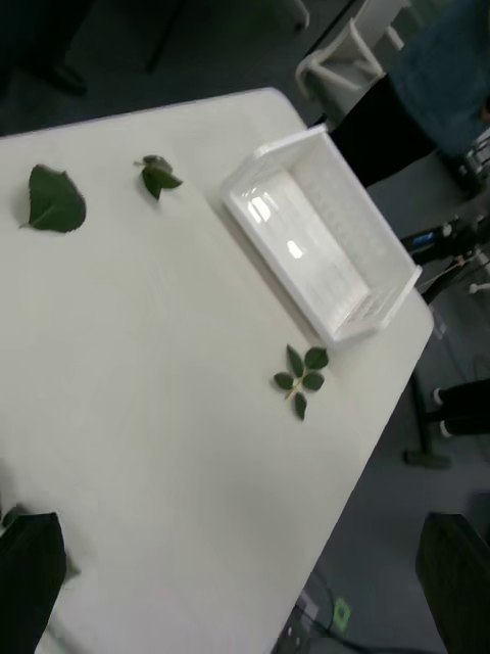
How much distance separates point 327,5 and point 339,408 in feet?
13.275

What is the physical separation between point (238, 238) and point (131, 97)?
1.404 meters

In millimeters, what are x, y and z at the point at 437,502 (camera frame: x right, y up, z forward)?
(1000, -901, 2040)

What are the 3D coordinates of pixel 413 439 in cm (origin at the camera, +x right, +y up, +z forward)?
(90.1, -59.4, 209.8)

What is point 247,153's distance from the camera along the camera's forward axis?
0.821 metres

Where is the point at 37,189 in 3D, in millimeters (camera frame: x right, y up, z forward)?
(-250, 167, 482)

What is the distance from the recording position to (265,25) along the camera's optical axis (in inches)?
105.19

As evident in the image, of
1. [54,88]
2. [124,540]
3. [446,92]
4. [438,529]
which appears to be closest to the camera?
[438,529]

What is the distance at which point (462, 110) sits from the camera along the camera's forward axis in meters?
1.242

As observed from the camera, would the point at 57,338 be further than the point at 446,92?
No

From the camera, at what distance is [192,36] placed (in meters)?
2.140

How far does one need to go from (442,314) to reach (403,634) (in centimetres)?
194.8

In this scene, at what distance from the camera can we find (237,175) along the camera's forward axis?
2.190ft

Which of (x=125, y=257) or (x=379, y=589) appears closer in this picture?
(x=125, y=257)

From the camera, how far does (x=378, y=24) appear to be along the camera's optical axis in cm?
171.1

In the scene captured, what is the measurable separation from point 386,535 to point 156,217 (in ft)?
5.751

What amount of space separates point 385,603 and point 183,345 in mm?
1659

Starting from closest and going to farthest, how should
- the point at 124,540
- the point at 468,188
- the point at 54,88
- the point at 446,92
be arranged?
the point at 124,540 → the point at 446,92 → the point at 54,88 → the point at 468,188

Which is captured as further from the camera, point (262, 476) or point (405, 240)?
point (405, 240)

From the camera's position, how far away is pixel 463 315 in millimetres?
3006

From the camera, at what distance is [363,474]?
70.86 inches

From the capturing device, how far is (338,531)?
1.609 m

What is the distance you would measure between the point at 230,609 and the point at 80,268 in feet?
1.527
